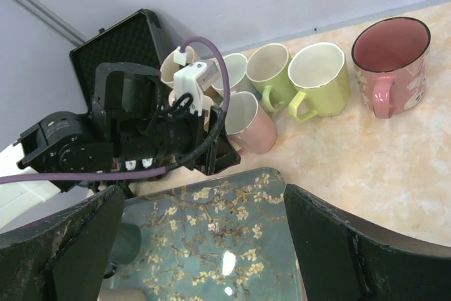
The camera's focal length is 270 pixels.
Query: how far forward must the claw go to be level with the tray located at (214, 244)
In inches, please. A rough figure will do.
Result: roughly 4 in
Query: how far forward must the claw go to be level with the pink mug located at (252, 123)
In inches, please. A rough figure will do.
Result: roughly 9 in
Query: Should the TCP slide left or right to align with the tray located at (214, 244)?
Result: right
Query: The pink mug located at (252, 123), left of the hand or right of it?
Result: right
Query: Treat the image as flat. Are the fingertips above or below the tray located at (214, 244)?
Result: above
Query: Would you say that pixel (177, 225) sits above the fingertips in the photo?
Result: no
